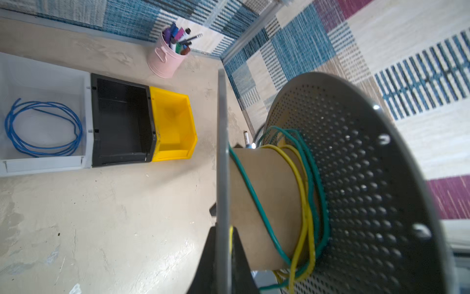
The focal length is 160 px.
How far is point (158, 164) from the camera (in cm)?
46.8
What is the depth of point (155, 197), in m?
0.434
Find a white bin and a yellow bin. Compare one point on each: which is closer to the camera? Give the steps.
White bin: pixel (43, 164), depth ≈ 28.7 cm
Yellow bin: pixel (175, 152), depth ≈ 46.8 cm
Comparison: 28.7 < 46.8
Closer to the camera: white bin
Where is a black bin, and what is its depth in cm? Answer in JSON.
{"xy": [122, 158], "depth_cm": 37.5}
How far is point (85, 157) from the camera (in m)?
0.323
